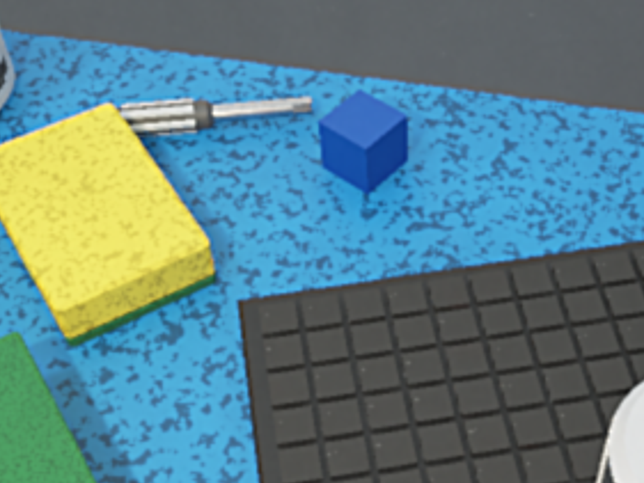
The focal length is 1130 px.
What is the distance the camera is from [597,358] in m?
0.472

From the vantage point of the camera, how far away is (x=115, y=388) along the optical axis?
498mm

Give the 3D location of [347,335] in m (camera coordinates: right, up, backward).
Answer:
(0.011, -0.041, -0.491)

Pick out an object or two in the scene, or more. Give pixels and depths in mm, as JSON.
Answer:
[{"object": "sponge", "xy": [95, 223], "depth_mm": 526}, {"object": "screwdriver", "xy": [202, 115], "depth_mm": 595}, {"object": "keyboard", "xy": [569, 335], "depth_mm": 478}, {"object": "block", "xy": [363, 140], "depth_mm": 548}]

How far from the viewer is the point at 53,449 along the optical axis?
1.430ft

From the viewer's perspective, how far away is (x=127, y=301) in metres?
0.511

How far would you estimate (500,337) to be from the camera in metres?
0.484

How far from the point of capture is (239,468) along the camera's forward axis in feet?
1.527

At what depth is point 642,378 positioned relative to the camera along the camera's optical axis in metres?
0.460

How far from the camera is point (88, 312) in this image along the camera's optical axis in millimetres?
503
